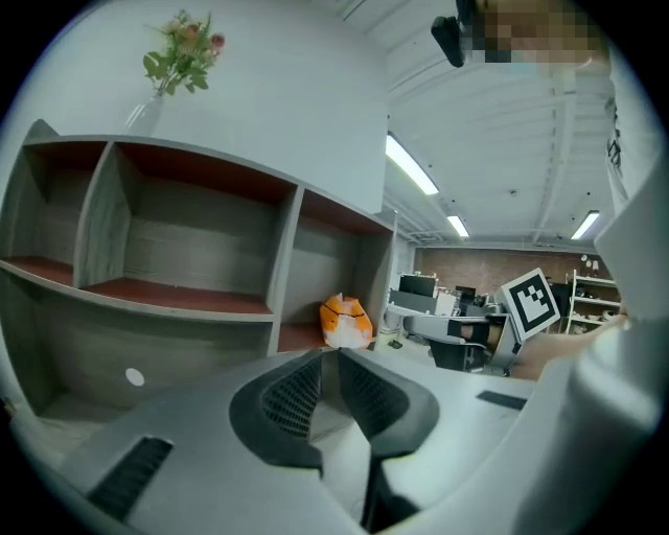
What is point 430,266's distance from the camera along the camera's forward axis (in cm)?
452.0

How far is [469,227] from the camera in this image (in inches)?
121.53

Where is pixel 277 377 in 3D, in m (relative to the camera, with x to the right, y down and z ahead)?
(-0.028, 0.053, 0.065)

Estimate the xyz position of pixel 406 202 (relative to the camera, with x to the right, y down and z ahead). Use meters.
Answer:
(1.454, -1.387, 2.949)

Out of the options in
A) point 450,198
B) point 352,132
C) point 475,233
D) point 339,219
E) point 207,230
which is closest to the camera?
point 207,230

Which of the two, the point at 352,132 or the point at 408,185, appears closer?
the point at 352,132

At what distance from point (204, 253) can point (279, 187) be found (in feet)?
0.647

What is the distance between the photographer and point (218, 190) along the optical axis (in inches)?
10.10

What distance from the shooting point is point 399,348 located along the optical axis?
7.440ft

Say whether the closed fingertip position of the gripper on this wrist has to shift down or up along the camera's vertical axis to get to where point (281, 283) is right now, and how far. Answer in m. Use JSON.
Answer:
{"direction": "up", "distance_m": 0.032}

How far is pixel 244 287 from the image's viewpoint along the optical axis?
0.309 m

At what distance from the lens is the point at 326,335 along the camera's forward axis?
296 millimetres

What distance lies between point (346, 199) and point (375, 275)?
0.803ft

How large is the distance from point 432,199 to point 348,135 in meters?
2.743

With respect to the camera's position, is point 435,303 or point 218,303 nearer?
point 218,303

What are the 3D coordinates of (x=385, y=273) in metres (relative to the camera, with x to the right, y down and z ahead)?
(0.124, 0.010, 0.384)

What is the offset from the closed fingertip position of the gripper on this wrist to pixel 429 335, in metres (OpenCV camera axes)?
(0.112, 0.032, 0.066)

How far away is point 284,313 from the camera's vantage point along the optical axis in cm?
36.5

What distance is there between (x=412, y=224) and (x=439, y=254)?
1.658m

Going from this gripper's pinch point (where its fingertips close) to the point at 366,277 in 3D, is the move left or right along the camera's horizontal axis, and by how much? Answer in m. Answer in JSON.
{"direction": "right", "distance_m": 0.078}

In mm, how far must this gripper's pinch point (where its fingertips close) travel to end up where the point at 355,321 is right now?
213

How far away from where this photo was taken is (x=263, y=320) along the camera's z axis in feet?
0.711

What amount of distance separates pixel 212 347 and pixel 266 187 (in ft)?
1.153

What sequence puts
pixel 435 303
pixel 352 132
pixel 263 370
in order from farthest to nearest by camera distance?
1. pixel 435 303
2. pixel 352 132
3. pixel 263 370

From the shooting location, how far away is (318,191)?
0.820ft

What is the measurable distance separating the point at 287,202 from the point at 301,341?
0.853ft

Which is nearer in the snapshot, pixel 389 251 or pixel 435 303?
pixel 389 251
